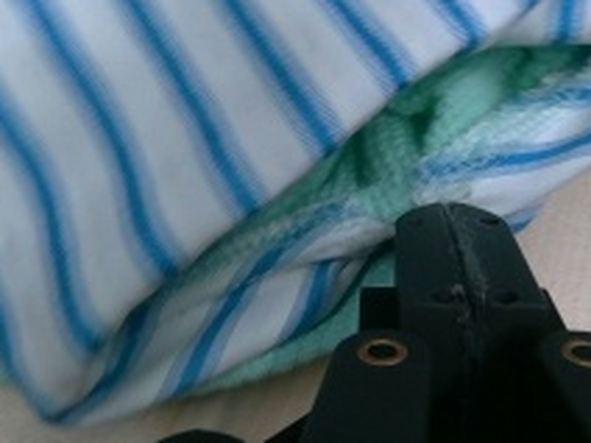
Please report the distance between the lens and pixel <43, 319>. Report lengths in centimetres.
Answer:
Looks like 8.9 centimetres.
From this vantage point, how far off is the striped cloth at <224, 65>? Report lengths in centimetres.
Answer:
Looks like 9.1 centimetres.
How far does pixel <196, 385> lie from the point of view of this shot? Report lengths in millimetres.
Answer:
Somewhere near 92 millimetres.
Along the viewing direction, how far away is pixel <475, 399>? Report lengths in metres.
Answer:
Pixel <475, 399> sits about 0.075 metres away.
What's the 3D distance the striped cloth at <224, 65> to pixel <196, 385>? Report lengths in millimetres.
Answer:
Approximately 47 millimetres.
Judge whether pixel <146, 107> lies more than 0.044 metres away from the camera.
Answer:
Yes
